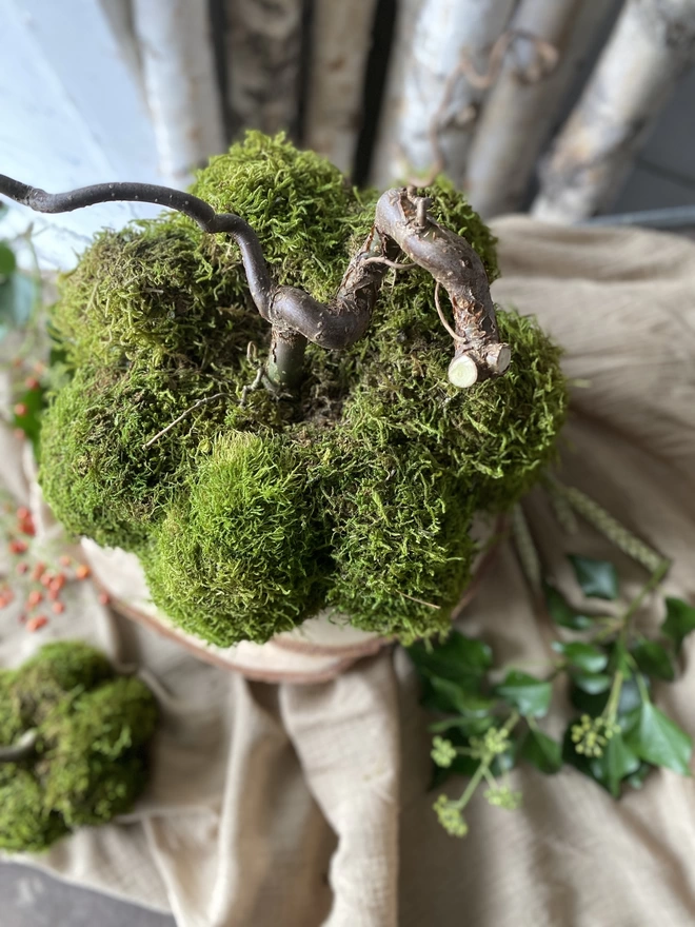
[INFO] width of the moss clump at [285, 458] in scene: 234 millimetres
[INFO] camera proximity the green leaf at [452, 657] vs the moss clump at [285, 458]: The moss clump
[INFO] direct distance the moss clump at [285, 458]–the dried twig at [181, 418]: 53 millimetres
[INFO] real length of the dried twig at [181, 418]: 45 millimetres
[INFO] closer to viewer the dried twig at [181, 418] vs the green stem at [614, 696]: The dried twig
